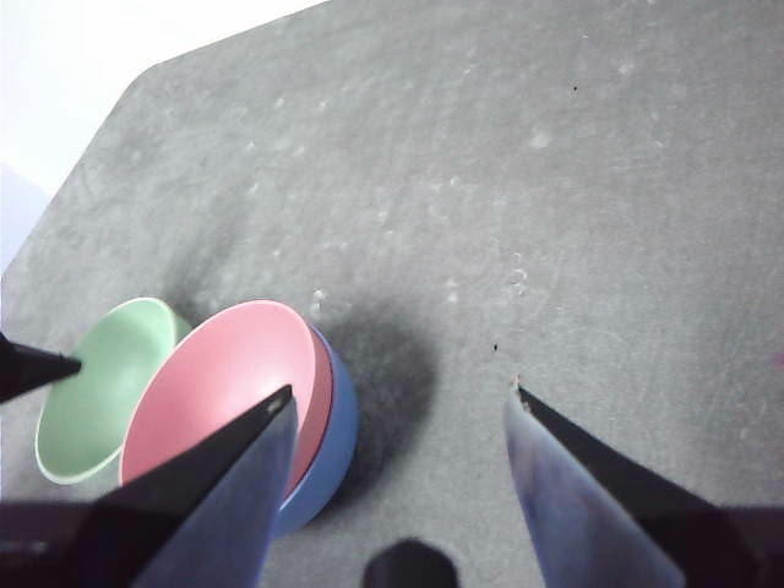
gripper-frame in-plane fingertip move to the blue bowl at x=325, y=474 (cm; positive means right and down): [-4.4, 13.8]
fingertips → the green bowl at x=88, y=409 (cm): 43.8
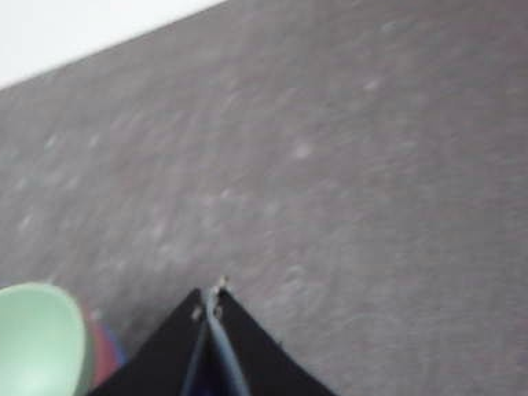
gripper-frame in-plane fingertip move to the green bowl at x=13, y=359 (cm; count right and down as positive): [-13.1, 18.7]
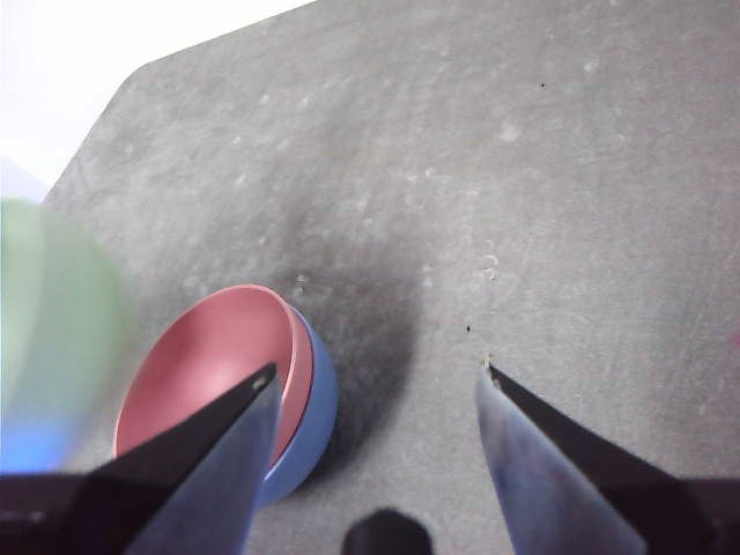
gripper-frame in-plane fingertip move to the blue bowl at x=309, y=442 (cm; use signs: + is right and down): [-4.3, 13.4]
